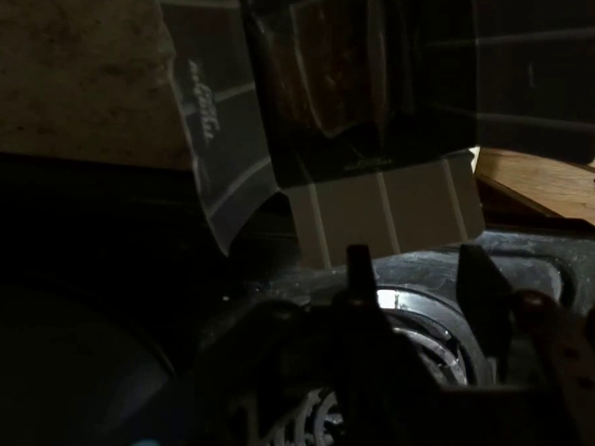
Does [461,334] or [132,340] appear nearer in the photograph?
[132,340]

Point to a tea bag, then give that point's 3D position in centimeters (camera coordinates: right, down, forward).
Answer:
(335,69), at (2.0, -8.0, 25.3)

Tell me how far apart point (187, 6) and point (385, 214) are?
104 mm

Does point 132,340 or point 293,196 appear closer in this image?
point 293,196

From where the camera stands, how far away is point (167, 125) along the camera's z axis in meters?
0.309

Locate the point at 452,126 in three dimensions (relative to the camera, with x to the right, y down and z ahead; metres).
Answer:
(0.070, -0.044, 0.216)

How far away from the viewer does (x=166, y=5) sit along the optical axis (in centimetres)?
12.9

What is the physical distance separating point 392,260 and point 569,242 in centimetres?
11.6

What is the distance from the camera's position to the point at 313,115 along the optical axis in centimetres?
25.7

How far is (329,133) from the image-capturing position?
0.259 meters

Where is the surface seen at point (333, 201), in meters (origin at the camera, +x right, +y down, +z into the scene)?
(0.015, -0.009, 0.197)

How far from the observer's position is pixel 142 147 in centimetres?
31.2

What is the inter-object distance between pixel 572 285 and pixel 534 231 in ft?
0.164

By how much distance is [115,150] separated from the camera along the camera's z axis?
12.25 inches

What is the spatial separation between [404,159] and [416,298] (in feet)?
0.451

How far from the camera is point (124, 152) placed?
31.2 centimetres

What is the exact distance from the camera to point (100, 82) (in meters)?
0.297

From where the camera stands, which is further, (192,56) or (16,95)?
(16,95)
